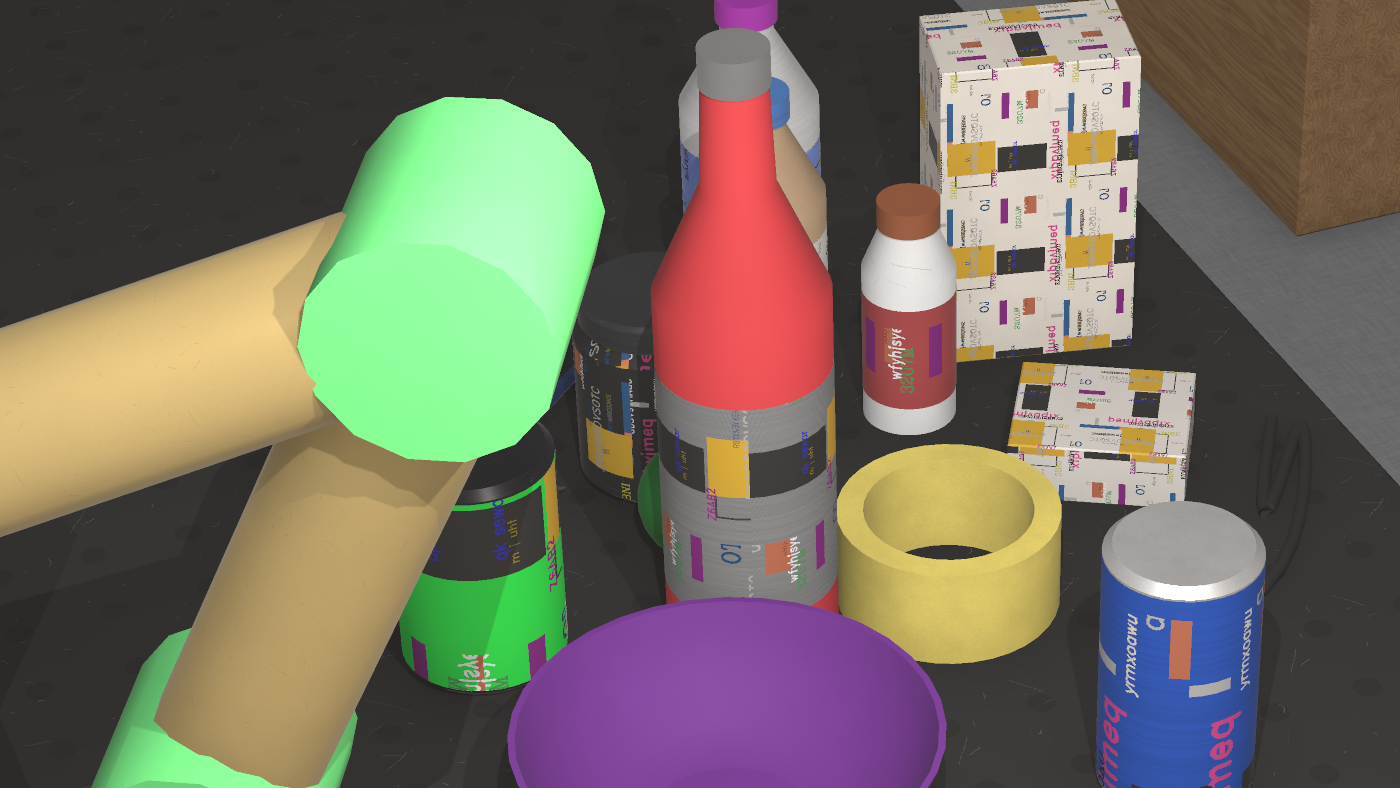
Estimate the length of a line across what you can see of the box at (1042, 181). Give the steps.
Real size ~ 10.5 cm
Edges: (920, 181), (1136, 181)
Size in the image = 1136 - 920 = 216 px
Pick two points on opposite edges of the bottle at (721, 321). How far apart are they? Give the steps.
Real size ~ 7.5 cm
Edges: (652, 323), (832, 319)
Size in the image = sqrt((832 - 652)**2 + (323 - 319)**2) = 180 px
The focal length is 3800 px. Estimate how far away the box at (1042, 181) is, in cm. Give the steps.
Depth = focal length * real size / size in the image = 3800 * 10.5 / 216 = 184.7 cm
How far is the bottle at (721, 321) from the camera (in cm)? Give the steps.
Depth = focal length * real size / size in the image = 3800 * 7.5 / 180 = 158.3 cm
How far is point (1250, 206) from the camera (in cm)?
314.4
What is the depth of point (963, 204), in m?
1.82
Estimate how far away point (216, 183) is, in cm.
203.6
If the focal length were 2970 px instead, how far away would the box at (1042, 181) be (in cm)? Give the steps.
Depth = focal length * real size / size in the image = 2970 * 10.5 / 216 = 144.4 cm
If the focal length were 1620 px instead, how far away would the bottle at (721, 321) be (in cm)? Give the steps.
Depth = focal length * real size / size in the image = 1620 * 7.5 / 180 = 67.5 cm
